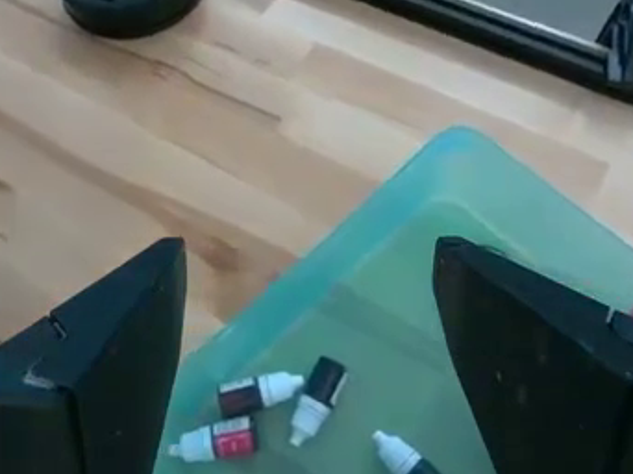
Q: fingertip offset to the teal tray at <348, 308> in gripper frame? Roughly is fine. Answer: Right: 40 mm, down: 155 mm and forward: 220 mm
